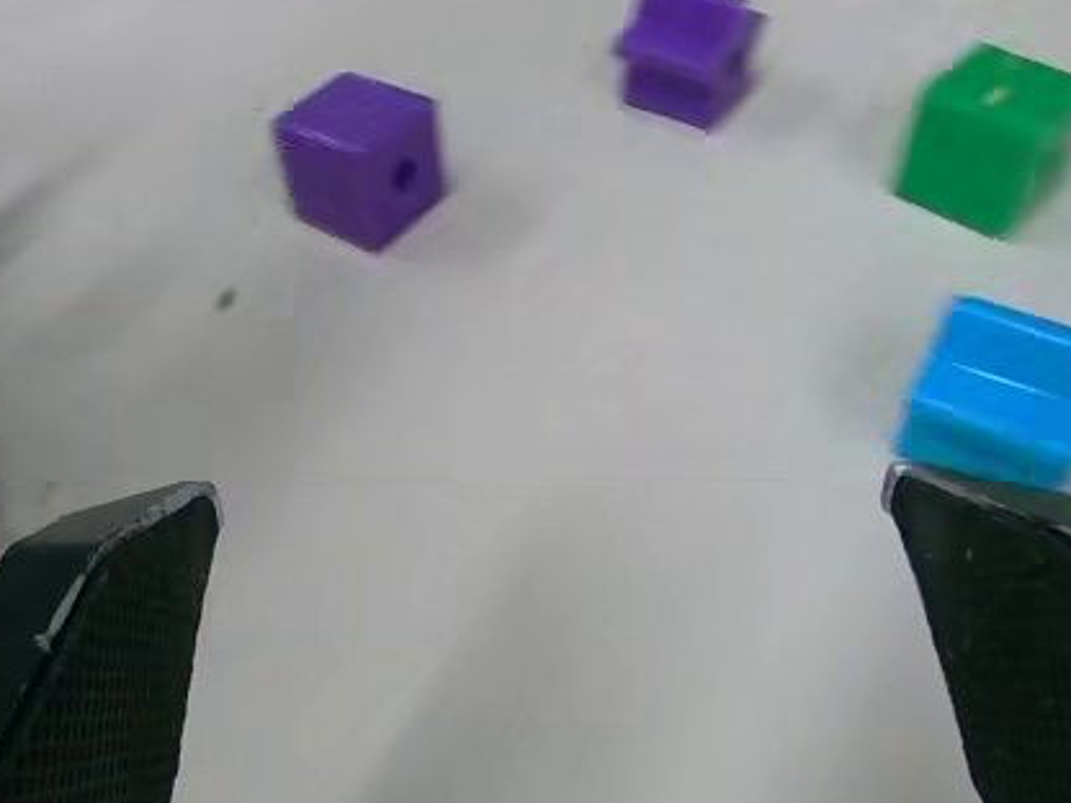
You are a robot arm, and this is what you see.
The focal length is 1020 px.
Prompt: If the image were rotated by two quarter turns, would the bright blue cube at x=1013, y=389 sit on the right or left?
Response: left

Prompt: Which side edge, left or right, would the bright blue cube at x=1013, y=389 leave the frame through if it took the shortest horizontal path out?
Response: right

